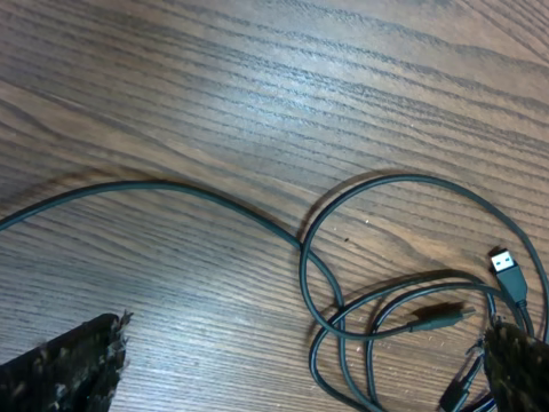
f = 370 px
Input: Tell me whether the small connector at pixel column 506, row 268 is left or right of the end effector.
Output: right
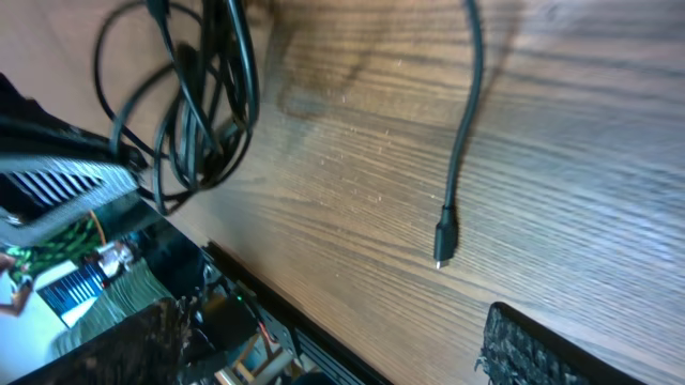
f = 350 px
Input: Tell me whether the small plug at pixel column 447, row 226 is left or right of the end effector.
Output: right
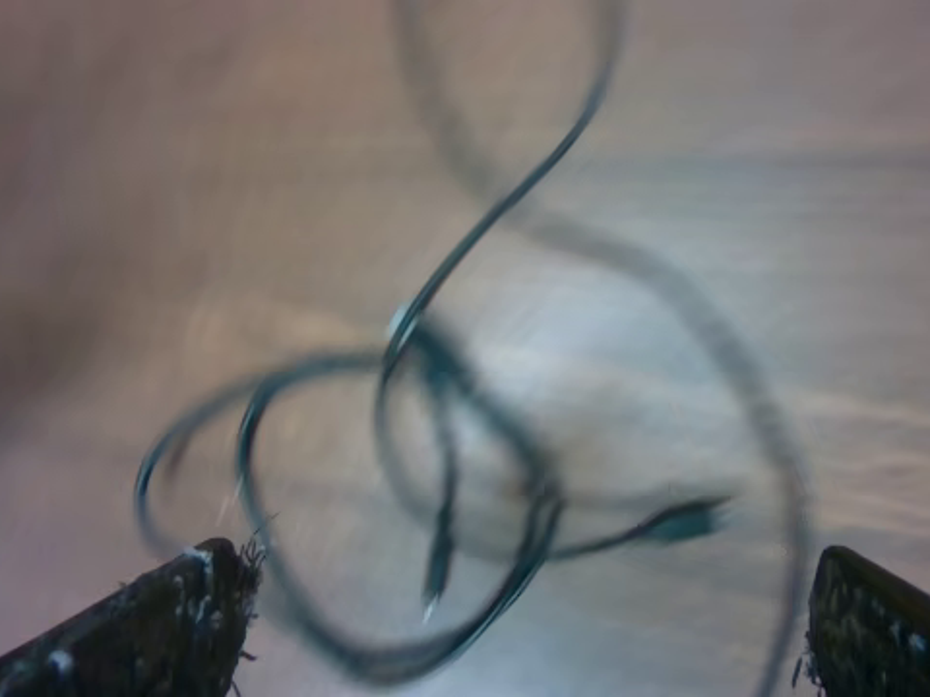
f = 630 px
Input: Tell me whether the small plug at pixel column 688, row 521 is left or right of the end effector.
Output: right
